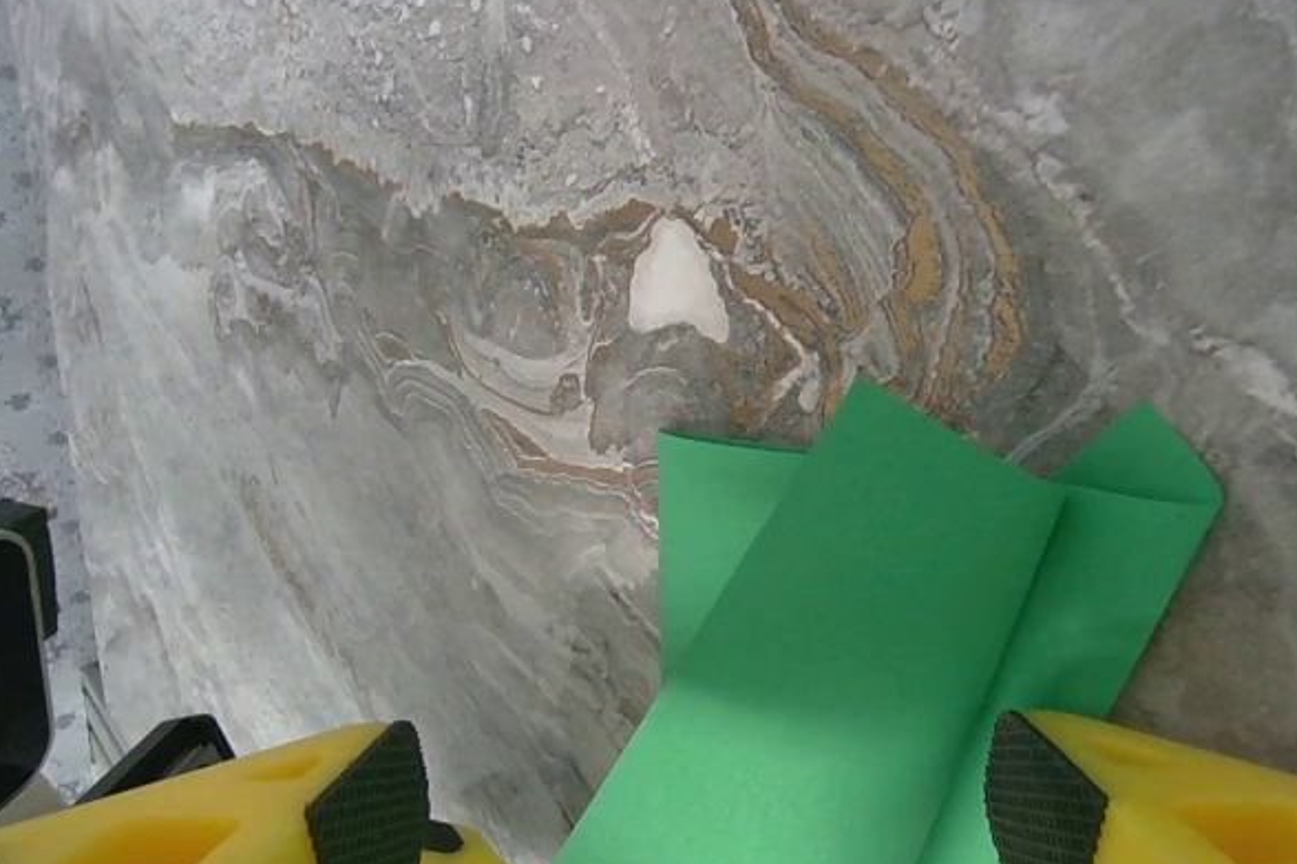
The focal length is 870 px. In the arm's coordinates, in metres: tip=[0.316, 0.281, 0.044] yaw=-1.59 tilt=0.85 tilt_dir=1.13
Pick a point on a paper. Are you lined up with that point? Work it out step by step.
Paper: pixel (873, 586)
Going straight down, the gripper lands at: (747, 738)
Error right in the picture ≈ 0.013 m
Error up in the picture ≈ 0.019 m
Picture right, in the arm's axes = (cos(yaw), sin(yaw)) = (cos(-1.59), sin(-1.59)) = (-0.019, -1.000)
Picture up, in the arm's axes = (-sin(yaw), cos(yaw)) = (1.000, -0.019)
Move = error right * picture right + error up * picture up = 0.013 * (-0.019, -1.000) + 0.019 * (1.000, -0.019) = (0.019, -0.013) m
Target = tip + move = (0.316, 0.281) + (0.019, -0.013) = (0.335, 0.268) m
Length of the move = sqrt(0.019^2 + (-0.013)^2) = 0.023 m
Lined up (within 0.02 m)? 0.023 >= 0.02, so no
